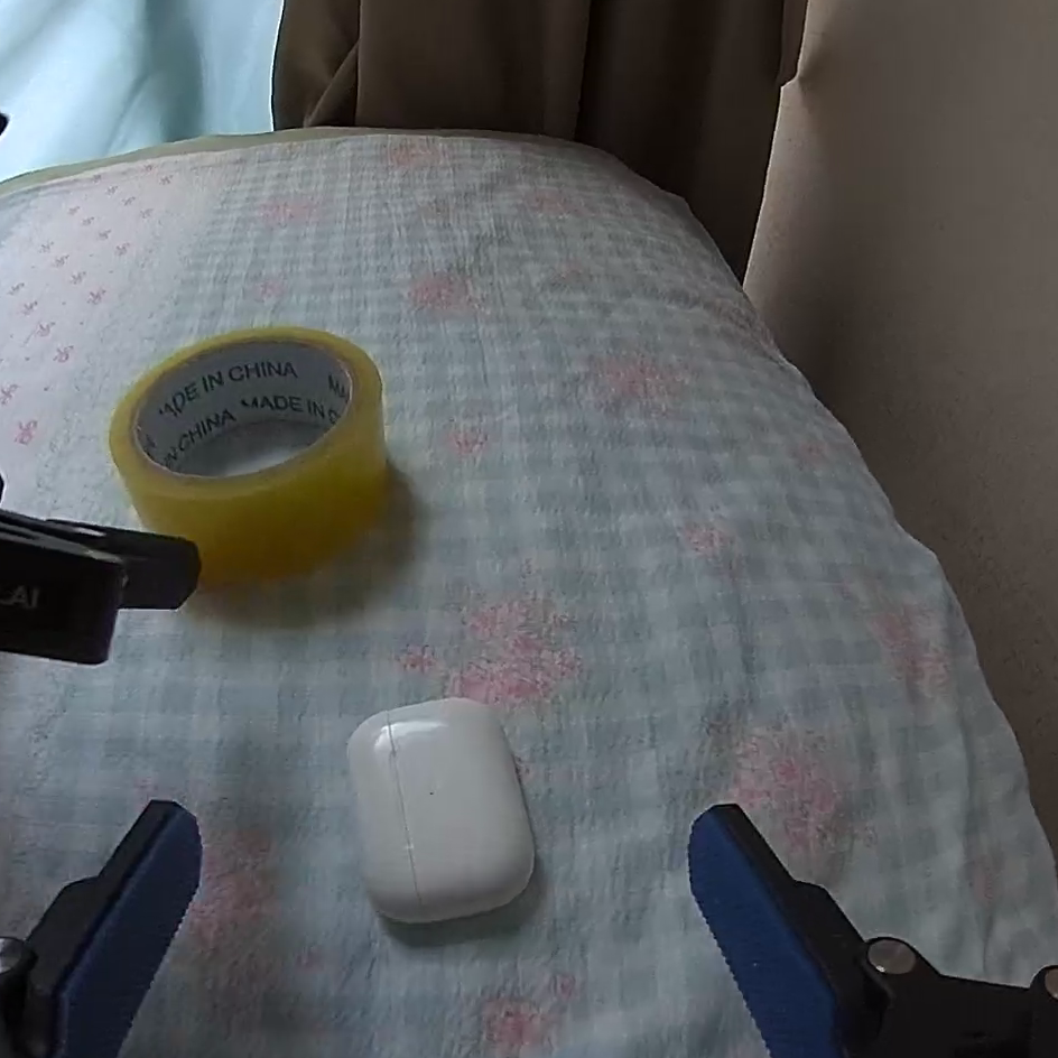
Prompt: width of the case at x=439, y=810 more than 0.07 metres?
1. Yes 2. No
Response: 2.

Prompt: I need the case at x=439, y=810 at the tape roll at x=260, y=513. Do I move it left or right in the picture?
1. right 2. left
Response: 2.

Prompt: On the screen, which way vertically is the case at x=439, y=810 from the tape roll at x=260, y=513? Up or down?
1. down 2. up
Response: 1.

